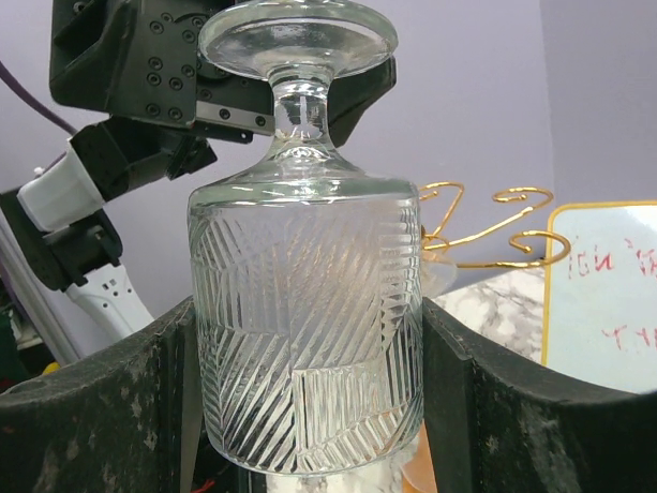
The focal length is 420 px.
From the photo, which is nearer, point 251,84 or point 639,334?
point 251,84

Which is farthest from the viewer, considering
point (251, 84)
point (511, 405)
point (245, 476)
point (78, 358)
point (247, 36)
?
point (78, 358)

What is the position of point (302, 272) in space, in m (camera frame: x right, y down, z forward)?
(-0.006, 0.006, 0.101)

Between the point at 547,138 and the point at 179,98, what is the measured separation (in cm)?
86.5

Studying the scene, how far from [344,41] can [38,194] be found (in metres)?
0.456

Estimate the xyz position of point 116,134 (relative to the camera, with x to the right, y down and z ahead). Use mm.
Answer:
(-152, -80, 299)

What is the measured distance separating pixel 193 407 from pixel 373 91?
13.9 centimetres

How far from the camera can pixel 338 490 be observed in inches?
20.72

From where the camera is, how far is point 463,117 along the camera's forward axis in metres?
0.817

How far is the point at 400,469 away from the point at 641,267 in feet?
1.257

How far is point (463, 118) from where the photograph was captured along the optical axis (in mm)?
818

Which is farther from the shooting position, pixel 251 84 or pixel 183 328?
pixel 251 84

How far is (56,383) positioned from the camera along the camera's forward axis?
0.245 feet

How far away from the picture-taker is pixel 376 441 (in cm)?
10.6

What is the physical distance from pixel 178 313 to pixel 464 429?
0.084 m

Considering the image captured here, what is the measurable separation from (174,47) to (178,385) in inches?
6.57

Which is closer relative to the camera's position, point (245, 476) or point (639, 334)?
point (639, 334)

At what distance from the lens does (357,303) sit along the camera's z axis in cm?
10.4

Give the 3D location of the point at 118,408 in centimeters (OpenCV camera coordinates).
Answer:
(-3.8, 2.9, 7.5)

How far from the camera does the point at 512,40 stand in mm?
790

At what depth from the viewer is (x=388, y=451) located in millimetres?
108

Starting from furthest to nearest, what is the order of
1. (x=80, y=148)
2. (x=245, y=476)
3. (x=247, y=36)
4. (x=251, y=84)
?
1. (x=245, y=476)
2. (x=80, y=148)
3. (x=251, y=84)
4. (x=247, y=36)

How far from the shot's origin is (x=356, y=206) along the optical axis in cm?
10.4
